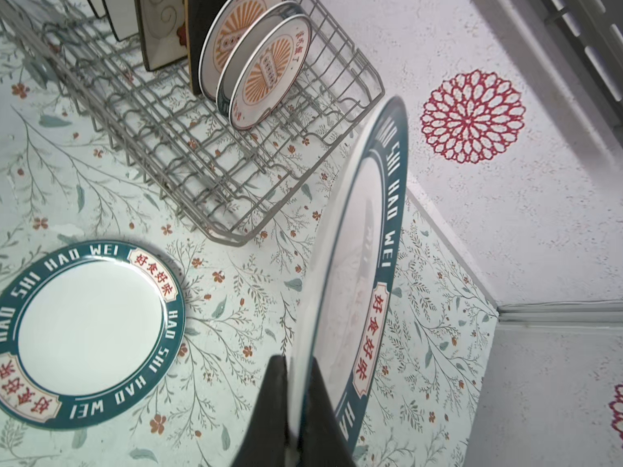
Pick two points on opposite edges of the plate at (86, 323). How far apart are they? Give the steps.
Real span ≈ 17.7 cm
Opposite edges: (22, 272), (141, 398)
Span in pixels = √((141 - 22)² + (398 - 272)²) = 173 px
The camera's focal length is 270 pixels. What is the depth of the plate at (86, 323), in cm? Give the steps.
Distance from the camera = focal length × real span / span in pixels = 270 × 17.7 / 173 = 27.6 cm
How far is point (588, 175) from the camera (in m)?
0.46
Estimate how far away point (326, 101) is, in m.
0.59
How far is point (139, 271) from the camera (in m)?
0.34
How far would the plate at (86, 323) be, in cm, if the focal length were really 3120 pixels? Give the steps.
Distance from the camera = focal length × real span / span in pixels = 3120 × 17.7 / 173 = 319.2 cm
